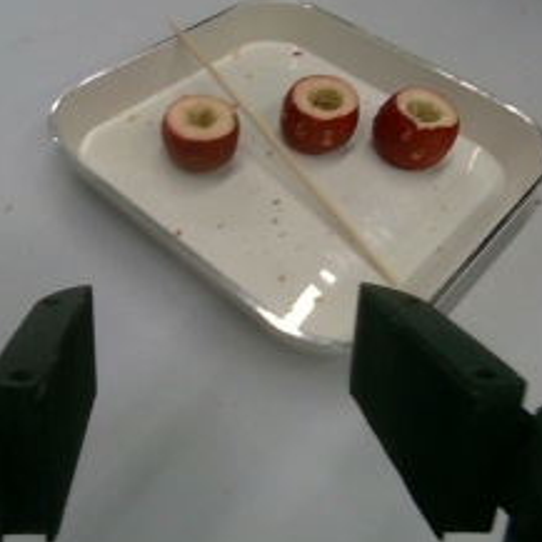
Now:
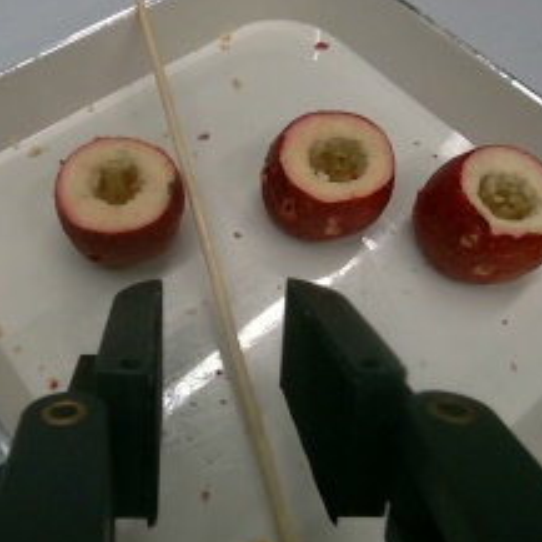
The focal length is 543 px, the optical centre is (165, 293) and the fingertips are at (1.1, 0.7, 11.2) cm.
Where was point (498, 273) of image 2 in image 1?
[425, 156]
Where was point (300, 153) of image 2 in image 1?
[304, 97]
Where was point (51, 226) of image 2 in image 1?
[152, 154]
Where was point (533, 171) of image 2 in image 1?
[435, 98]
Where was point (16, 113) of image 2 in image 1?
[118, 94]
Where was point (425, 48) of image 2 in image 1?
[361, 49]
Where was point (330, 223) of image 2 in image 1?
[326, 136]
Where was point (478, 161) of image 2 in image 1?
[405, 94]
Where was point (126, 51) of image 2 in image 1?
[175, 61]
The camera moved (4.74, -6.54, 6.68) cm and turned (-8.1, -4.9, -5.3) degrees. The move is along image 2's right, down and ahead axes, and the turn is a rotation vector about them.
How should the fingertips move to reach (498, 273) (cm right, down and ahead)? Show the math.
In image 1: (425, 156)
Lens distortion: small
Corrected for the turn = (425, 156) rotated by (8.1, 4.9, 5.3) degrees = (515, 92)
Parallax in y = 92 - 273 = -181 px
Pixels from centre = 92 - 293 = -201 px
Depth = (focal length * move down - pixels from centre * move ahead) / parallax = (543 * (-6.54) - (-201) * 6.68) / (-181) = (-3551.22 - (-1342.68)) / (-181) = -2208.54 / (-181) = 12.2 cm
Right of the camera = (x - centre x) * depth / focal length = (498 - 165) * 12.2 / 543 = 7.5 cm
Down from the camera = (y - centre y) * depth / focal length = (273 - 293) * 12.2 / 543 = -0.4 cm
From the fingertips = (right, down, depth) - fingertips = (7.5, -0.4, 12.2) - (1.1, 0.7, 11.2) = (6.4, -1.1, 1.0) cm
Between the fingers? no
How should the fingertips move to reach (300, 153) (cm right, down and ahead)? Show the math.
In image 1: (304, 97)
Lens distortion: small
Corrected for the turn = (304, 97) rotated by (8.1, 4.9, 5.3) degrees = (389, 15)
Parallax in y = 15 - 153 = -138 px
Pixels from centre = 15 - 293 = -278 px
Depth = (focal length * move down - pixels from centre * move ahead) / parallax = (543 * (-6.54) - (-278) * 6.68) / (-138) = (-3551.22 - (-1857.04)) / (-138) = -1694.18 / (-138) = 12.3 cm
Right of the camera = (x - centre x) * depth / focal length = (300 - 165) * 12.3 / 543 = 3.1 cm
Down from the camera = (y - centre y) * depth / focal length = (153 - 293) * 12.3 / 543 = -3.2 cm
From the fingertips = (right, down, depth) - fingertips = (3.1, -3.2, 12.3) - (1.1, 0.7, 11.2) = (2.0, -3.9, 1.1) cm
Between the fingers? no
